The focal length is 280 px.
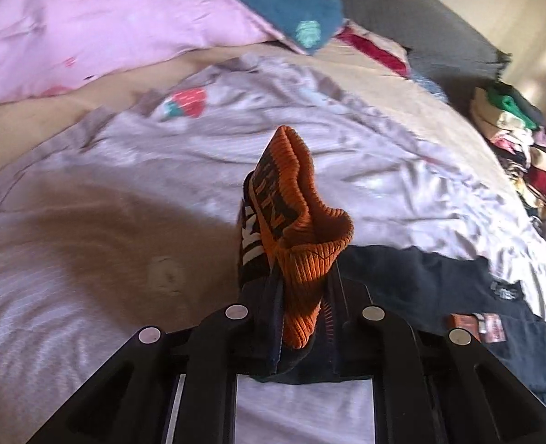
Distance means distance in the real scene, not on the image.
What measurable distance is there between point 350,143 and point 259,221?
1.269 feet

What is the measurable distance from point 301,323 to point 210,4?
0.605 m

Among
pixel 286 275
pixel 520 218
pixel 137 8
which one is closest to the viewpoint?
pixel 286 275

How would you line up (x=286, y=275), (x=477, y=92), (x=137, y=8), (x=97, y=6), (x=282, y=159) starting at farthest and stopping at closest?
(x=477, y=92)
(x=137, y=8)
(x=97, y=6)
(x=282, y=159)
(x=286, y=275)

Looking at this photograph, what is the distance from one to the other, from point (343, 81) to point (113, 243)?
0.787 m

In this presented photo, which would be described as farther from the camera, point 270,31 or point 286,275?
point 270,31

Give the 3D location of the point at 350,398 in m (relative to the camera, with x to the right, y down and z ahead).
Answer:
(0.059, 0.149, 0.196)

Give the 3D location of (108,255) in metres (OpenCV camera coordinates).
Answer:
(-0.133, 0.030, 0.200)

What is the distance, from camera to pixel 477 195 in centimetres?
59.3

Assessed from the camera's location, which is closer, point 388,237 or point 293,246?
point 293,246

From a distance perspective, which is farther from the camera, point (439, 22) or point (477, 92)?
point (477, 92)

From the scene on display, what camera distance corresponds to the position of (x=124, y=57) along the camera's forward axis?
0.340m

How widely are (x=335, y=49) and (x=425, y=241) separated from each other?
3.449ft

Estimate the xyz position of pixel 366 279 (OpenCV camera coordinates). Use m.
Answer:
(0.093, 0.059, 0.270)

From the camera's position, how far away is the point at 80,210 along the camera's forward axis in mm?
208

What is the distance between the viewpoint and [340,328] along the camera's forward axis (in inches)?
2.83

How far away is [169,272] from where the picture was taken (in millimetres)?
214

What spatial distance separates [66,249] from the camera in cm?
18.4

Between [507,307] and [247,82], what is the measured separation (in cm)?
58.6

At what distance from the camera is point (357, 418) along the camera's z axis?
184 mm

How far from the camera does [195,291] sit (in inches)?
8.36

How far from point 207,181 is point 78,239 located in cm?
14.0

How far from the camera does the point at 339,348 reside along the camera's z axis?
0.066 metres
